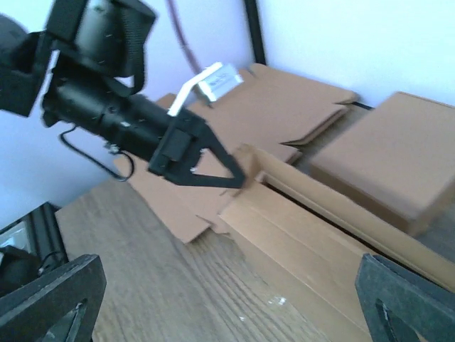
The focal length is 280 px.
1. Where would you grab the box at (303,235), its left or right side, to pull it in toward the middle of the image?
Left
2. Suppose I mirror this picture across its vertical axis. Would the cardboard at (392,162) then appear on the left or right?
Left
3. Cutting the print down the middle and keeping only the right piece, would you still have most of the cardboard at (392,162)?
Yes
